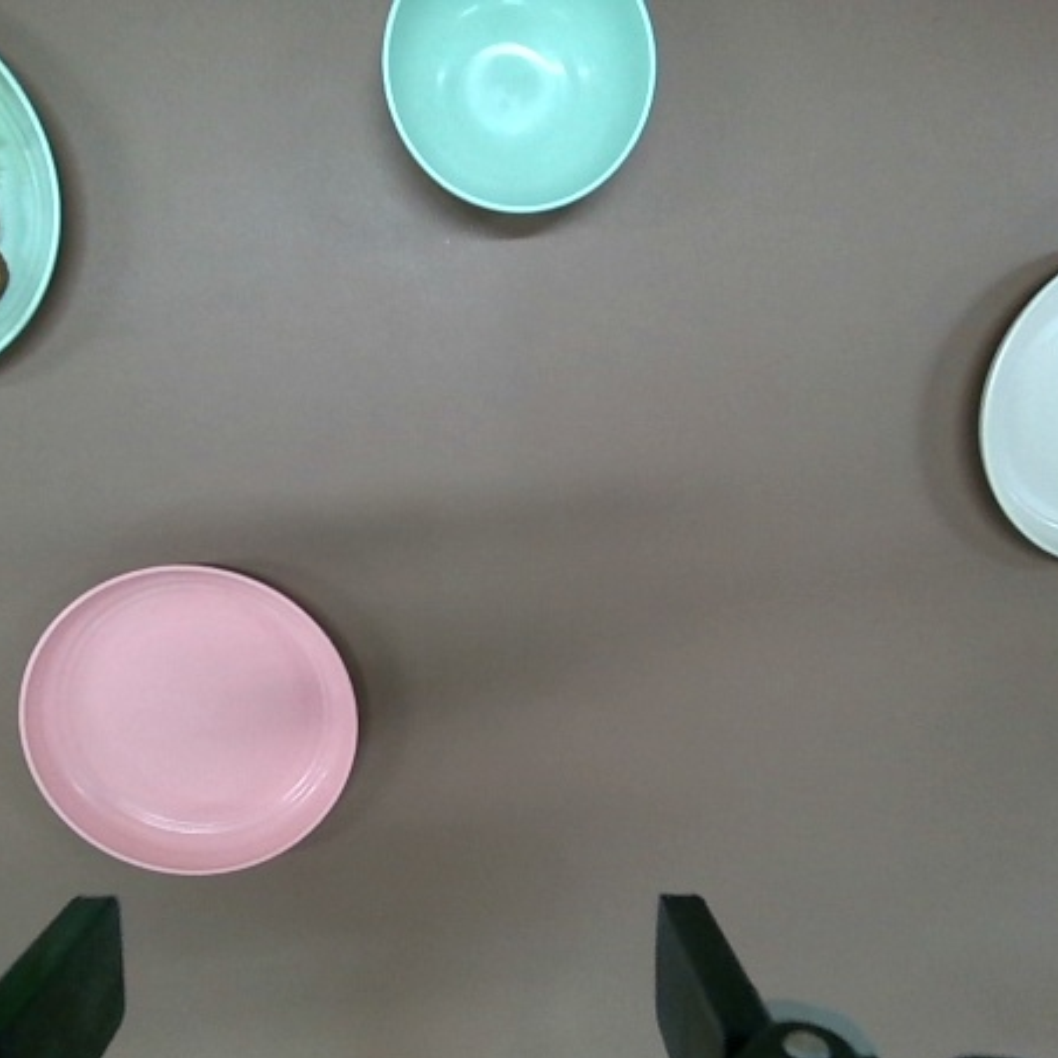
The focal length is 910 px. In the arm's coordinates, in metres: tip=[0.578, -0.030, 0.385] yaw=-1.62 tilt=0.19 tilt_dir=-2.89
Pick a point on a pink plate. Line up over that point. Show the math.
Pink plate: at (190, 715)
Going straight down, the gripper lands at: (393, 504)
Offset right in the image ≈ -0.131 m
Offset up in the image ≈ -0.126 m
Image right, in the arm's axes = (cos(yaw), sin(yaw)) = (cos(-1.62), sin(-1.62)) = (-0.049, -0.999)
Image up, in the arm's axes = (-sin(yaw), cos(yaw)) = (0.999, -0.049)
Move = offset right * image right + offset up * image up = -0.131 * (-0.049, -0.999) + (-0.126) * (0.999, -0.049) = (-0.119, 0.137) m
New position = tip + move = (0.578, -0.030) + (-0.119, 0.137) = (0.459, 0.107) m
Distance to move = sqrt((-0.119)^2 + 0.137^2) = 0.181 m
Lined up before the move (within 0.02 m)? 0.181 >= 0.02, so no
